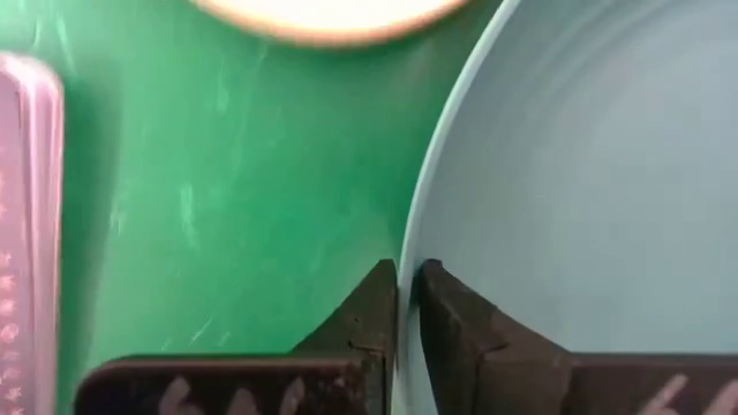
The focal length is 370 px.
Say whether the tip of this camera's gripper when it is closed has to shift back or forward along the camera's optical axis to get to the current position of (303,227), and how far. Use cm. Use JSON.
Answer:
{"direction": "forward", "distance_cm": 3.6}

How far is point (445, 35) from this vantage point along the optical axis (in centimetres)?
13.3

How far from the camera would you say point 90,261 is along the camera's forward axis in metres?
0.145

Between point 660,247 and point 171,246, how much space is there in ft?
0.608

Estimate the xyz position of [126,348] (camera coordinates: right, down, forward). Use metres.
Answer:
(-0.102, 0.057, 0.154)

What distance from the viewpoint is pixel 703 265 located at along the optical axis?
14.0 cm

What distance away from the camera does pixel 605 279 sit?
0.442 feet

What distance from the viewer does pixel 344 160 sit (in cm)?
14.1

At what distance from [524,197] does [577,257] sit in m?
0.031

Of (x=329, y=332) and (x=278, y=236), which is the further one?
(x=278, y=236)

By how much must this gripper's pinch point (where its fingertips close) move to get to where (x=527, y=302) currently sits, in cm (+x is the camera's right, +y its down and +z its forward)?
(4.4, 1.3, 1.9)

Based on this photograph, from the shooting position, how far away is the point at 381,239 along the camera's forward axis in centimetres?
14.8

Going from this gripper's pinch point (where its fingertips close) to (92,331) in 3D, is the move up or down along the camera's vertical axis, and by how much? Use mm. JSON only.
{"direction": "down", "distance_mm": 31}

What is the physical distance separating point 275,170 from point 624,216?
12.8cm

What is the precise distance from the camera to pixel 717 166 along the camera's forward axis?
13.3 cm

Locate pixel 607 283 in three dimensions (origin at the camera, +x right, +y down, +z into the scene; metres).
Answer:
(0.086, 0.026, 0.135)

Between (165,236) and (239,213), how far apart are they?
0.100 ft

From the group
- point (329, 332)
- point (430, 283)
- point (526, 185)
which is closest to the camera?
point (329, 332)

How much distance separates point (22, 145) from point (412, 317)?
0.471 ft

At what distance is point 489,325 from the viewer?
2.62 inches

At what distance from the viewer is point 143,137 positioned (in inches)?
5.37

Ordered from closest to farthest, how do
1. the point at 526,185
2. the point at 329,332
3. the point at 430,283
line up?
the point at 329,332, the point at 430,283, the point at 526,185

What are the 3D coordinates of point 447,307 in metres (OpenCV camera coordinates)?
(0.015, 0.019, 0.074)

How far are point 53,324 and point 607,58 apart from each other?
22.5cm

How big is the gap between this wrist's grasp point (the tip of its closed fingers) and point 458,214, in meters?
0.026

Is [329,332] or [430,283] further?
[430,283]

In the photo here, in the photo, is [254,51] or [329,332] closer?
[329,332]
